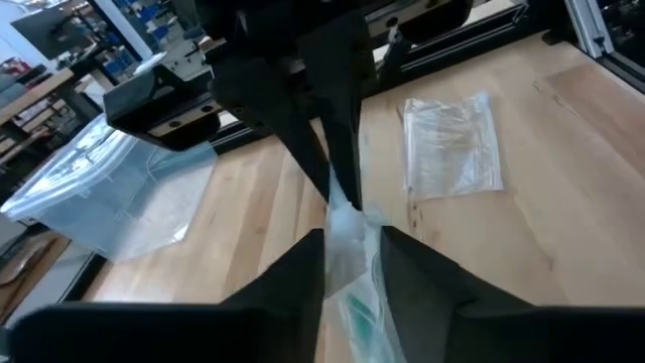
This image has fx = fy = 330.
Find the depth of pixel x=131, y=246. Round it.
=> 49cm.
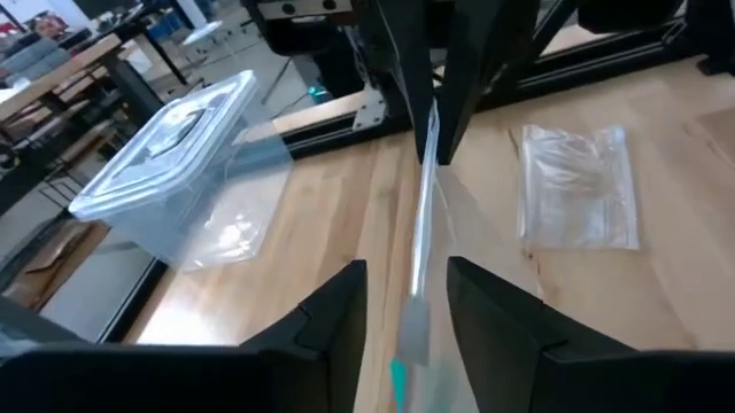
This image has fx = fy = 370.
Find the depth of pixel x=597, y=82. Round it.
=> 47cm.
